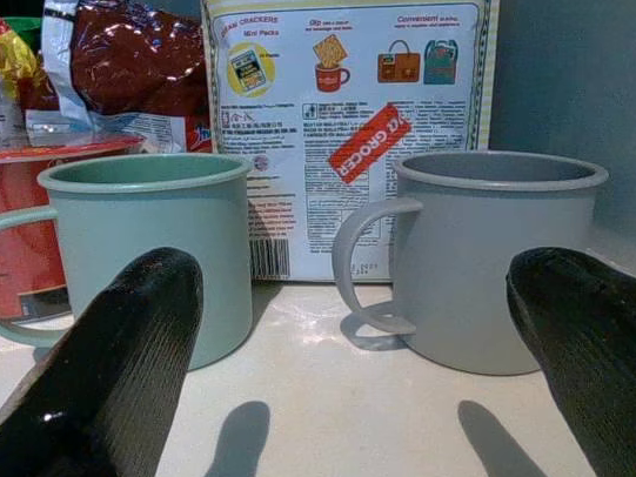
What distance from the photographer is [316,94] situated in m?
0.23

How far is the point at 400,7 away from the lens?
0.22 meters

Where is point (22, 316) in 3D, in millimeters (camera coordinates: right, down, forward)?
(-146, 39, 234)

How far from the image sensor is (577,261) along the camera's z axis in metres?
0.09

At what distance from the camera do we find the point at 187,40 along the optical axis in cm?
29.7

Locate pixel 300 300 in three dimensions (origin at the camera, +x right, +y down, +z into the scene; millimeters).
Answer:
(-9, 34, 259)

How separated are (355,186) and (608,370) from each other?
0.609 feet

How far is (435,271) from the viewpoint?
7.34 inches

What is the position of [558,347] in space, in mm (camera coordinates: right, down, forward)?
(43, 19, 84)

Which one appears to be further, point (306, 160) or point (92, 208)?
point (306, 160)

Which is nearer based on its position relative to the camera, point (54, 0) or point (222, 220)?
point (222, 220)

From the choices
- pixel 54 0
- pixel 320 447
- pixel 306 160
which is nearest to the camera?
pixel 320 447

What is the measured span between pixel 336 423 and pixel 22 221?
0.14 metres

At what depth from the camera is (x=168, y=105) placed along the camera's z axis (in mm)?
288

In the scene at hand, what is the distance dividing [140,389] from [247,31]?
199 millimetres

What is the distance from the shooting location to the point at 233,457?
15.2cm

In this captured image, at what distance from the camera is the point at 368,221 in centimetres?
17.7

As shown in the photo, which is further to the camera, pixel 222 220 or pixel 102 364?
pixel 222 220

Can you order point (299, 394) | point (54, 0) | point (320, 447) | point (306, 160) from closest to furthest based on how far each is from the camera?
point (320, 447), point (299, 394), point (306, 160), point (54, 0)

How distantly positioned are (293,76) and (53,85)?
0.17 meters

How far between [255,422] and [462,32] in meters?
0.19

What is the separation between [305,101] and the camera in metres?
0.23

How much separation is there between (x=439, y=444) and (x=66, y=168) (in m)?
0.19
